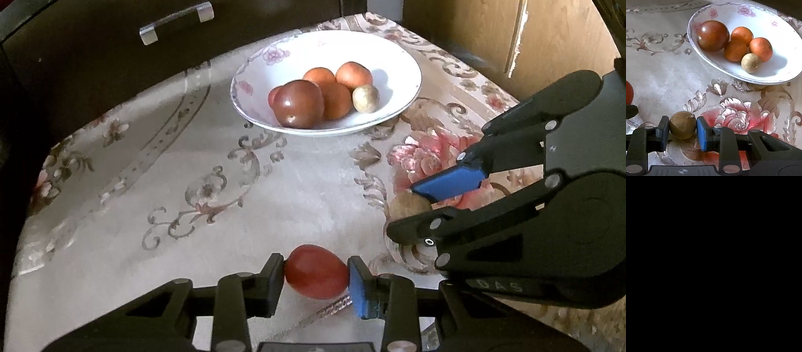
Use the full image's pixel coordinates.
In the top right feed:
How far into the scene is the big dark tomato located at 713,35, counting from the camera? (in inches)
I'd estimate 7.8 in.
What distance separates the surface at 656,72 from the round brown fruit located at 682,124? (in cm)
Looks like 10.4 cm.
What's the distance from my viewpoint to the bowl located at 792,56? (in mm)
Looks like 234 mm.
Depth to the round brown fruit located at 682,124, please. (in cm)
About 13.7 cm from the camera.
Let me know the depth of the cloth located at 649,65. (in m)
The depth is 0.217 m.
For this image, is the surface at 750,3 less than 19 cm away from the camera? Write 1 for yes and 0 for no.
0
